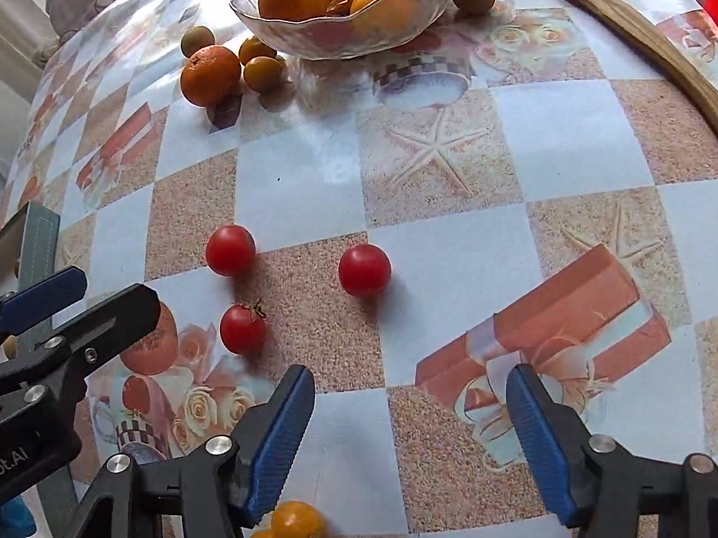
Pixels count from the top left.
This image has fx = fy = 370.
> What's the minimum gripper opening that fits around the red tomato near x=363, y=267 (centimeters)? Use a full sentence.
The breadth of the red tomato near x=363, y=267 is about 2.0 cm.
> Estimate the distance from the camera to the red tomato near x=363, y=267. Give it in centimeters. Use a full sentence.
The z-distance from the camera to the red tomato near x=363, y=267 is 13.1 cm.
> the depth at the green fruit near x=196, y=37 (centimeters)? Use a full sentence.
Looking through the camera, the green fruit near x=196, y=37 is about 18.2 cm away.
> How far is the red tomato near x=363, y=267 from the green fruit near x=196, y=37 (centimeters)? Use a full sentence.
The red tomato near x=363, y=267 and the green fruit near x=196, y=37 are 21.3 cm apart.
